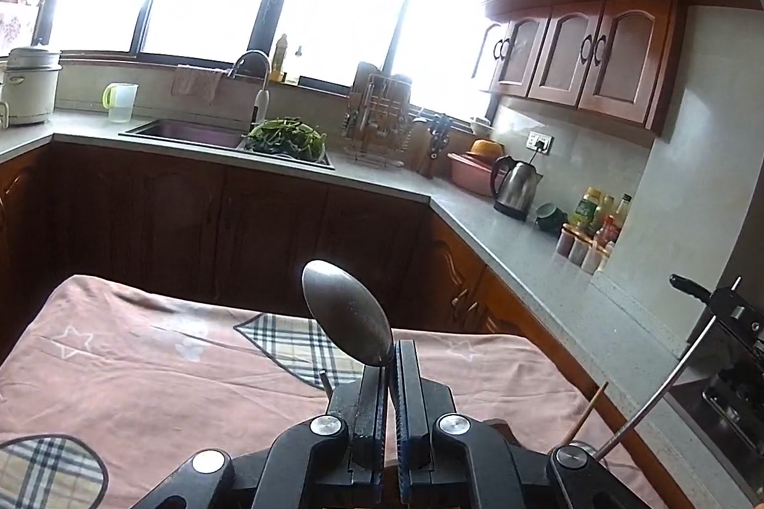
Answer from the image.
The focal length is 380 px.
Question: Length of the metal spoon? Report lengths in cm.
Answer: around 3.8 cm

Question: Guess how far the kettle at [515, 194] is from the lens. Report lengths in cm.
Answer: around 144.4 cm

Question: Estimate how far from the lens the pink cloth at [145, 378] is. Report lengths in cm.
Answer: around 34.9 cm

